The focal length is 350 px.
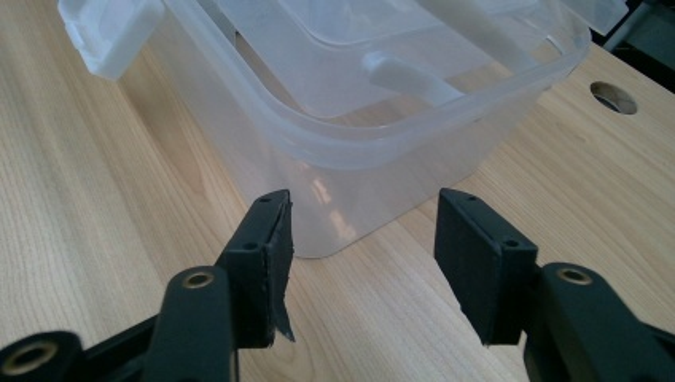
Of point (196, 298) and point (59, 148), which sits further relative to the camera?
point (59, 148)

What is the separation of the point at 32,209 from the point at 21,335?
6.6cm

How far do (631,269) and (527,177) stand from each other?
0.087 meters

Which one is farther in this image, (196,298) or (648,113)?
(648,113)

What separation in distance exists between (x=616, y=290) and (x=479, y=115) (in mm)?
169

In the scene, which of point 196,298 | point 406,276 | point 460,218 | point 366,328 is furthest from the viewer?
point 406,276

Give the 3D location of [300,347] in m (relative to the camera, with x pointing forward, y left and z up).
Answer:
(0.166, 0.018, -0.076)

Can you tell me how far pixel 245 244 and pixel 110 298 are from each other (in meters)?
0.134

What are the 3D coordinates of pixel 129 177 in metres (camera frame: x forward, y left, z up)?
(0.201, 0.121, 0.008)

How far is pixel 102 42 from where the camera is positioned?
0.584 feet

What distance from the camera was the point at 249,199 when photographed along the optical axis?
0.660ft

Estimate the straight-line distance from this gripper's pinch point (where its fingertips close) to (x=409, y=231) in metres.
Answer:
0.110

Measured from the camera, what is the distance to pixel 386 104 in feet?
0.911

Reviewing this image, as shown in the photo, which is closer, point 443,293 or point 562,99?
point 443,293

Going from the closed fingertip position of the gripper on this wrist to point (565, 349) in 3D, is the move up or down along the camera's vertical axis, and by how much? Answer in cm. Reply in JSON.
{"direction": "down", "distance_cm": 1.9}

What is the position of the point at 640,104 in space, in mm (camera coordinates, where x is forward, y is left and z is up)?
(347, -307, 87)

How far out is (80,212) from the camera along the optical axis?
0.184 m

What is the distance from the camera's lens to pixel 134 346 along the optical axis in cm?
6.2

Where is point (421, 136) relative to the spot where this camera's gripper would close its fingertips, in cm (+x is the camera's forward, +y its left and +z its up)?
(1.2, -2.1, 2.6)

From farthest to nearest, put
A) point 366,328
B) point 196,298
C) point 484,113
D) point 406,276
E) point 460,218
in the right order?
1. point 406,276
2. point 366,328
3. point 484,113
4. point 460,218
5. point 196,298

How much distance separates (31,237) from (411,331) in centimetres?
19.9

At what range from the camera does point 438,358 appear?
0.175 m

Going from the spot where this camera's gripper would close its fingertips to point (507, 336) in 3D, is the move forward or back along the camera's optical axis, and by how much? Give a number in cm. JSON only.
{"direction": "back", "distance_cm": 3.7}

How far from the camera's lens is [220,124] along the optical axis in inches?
7.73

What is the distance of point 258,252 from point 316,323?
119mm

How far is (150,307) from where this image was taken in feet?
0.538

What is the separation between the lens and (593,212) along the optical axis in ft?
0.823
